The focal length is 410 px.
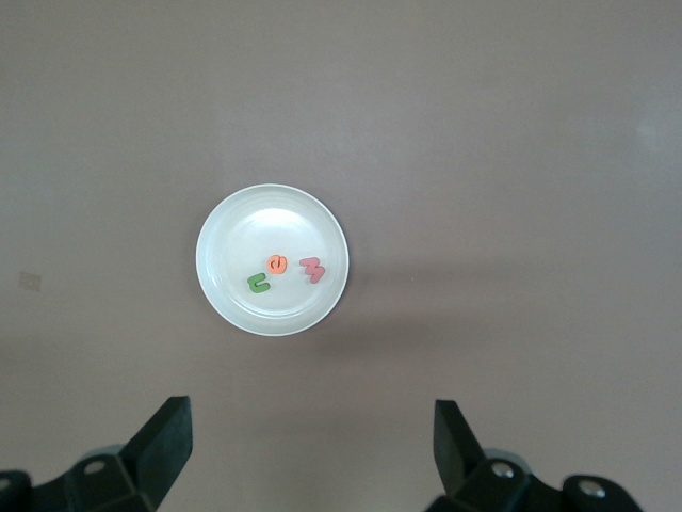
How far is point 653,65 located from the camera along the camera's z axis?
1.697 feet

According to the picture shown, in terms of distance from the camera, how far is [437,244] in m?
0.55

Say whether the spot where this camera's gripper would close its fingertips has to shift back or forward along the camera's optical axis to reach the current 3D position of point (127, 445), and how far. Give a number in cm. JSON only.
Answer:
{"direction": "back", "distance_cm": 4.9}

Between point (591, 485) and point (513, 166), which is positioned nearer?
point (591, 485)

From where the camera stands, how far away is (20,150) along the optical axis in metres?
0.54

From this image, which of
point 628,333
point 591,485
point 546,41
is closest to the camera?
point 591,485

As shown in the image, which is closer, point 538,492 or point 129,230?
point 538,492

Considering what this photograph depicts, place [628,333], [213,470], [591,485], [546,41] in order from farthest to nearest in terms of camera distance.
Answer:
1. [213,470]
2. [628,333]
3. [546,41]
4. [591,485]

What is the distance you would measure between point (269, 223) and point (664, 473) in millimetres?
651

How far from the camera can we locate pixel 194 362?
577mm

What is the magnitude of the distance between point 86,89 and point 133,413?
44.8 centimetres

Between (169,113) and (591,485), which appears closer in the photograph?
(591,485)

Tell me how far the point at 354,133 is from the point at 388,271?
0.611 ft

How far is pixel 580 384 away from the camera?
568 mm

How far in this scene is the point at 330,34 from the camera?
1.703 feet

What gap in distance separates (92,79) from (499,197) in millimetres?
553

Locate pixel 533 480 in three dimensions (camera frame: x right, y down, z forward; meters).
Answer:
(0.049, 0.057, 0.105)

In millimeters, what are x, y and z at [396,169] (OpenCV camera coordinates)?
(69, -116, 539)

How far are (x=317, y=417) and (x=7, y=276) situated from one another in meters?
0.47

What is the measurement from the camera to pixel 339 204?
0.55 meters

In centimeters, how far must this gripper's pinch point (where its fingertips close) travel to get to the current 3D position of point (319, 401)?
44.0

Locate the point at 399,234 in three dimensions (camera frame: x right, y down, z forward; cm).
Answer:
(7.4, -3.1, 55.0)

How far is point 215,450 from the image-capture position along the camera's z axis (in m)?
0.59

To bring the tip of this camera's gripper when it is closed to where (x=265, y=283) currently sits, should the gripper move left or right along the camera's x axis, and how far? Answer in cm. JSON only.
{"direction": "left", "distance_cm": 9.4}

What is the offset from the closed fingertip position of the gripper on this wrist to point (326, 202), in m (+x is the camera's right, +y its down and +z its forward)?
(-0.012, -0.133, 0.383)

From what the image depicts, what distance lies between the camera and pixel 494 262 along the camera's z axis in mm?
552

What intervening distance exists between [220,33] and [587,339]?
635 millimetres
